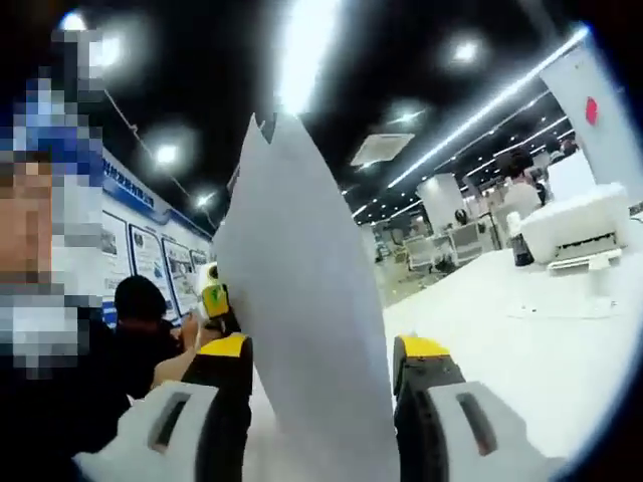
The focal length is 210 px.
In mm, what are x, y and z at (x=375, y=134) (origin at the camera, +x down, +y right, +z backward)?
(-1563, 750, -2650)

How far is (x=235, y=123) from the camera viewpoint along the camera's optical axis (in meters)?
2.056

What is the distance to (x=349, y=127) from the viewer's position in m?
2.654

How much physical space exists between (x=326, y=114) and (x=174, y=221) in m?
2.693

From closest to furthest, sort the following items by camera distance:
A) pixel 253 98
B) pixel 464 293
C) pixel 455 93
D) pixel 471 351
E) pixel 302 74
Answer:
pixel 471 351 < pixel 464 293 < pixel 302 74 < pixel 253 98 < pixel 455 93

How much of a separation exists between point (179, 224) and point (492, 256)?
12.440ft

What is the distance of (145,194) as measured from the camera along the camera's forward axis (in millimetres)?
1873

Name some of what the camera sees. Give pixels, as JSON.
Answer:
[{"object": "white table", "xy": [522, 342]}, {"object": "dark cup", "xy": [519, 251]}, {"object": "white printer", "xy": [578, 227]}]

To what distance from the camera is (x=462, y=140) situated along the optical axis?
3481 millimetres

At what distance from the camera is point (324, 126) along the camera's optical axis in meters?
2.519

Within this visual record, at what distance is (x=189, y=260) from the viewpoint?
9.681ft

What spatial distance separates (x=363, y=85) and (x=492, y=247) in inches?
115.09

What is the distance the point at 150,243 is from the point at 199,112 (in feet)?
5.136

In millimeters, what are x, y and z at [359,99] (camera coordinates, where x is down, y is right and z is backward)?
(-1774, 452, -2136)

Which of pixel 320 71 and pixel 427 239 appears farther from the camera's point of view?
pixel 427 239

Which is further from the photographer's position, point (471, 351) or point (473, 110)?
point (473, 110)

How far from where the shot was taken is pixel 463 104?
7.523 feet

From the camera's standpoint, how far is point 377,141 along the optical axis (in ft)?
9.122
